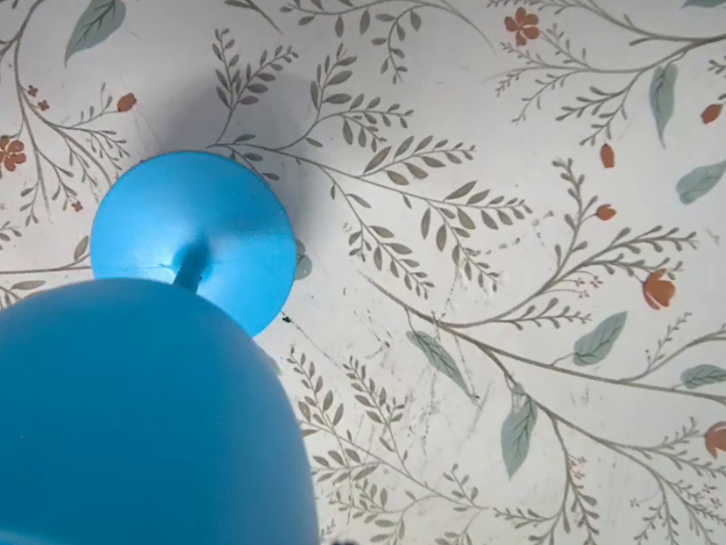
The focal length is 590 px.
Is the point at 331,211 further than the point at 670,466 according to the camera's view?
No

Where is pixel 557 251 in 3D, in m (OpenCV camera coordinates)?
(0.086, -0.010, 0.270)

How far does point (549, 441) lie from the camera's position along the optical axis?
11.02 inches

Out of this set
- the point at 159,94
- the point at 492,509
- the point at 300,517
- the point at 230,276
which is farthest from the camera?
the point at 492,509

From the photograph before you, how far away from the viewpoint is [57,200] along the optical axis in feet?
0.766

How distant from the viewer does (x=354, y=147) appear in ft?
0.822

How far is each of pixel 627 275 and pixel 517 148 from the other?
0.075 meters

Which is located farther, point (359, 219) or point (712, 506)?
point (712, 506)

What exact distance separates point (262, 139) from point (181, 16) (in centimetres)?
5.7

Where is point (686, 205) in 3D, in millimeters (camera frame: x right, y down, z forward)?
(146, -29, 278)

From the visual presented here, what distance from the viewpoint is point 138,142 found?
236 millimetres

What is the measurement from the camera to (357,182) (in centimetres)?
25.2

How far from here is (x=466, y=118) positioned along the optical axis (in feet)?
0.843

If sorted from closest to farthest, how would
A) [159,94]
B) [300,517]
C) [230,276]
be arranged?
[300,517]
[230,276]
[159,94]

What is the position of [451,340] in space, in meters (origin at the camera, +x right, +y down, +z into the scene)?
(0.038, 0.027, 0.267)

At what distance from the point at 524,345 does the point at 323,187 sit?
11.2cm

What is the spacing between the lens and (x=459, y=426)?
272 millimetres

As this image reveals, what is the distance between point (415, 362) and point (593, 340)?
8.3 cm

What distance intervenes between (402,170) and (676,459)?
182 mm

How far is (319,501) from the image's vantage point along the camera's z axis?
26.7cm

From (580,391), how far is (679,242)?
0.257 feet

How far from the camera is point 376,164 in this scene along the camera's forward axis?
253 millimetres

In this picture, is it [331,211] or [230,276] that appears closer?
[230,276]
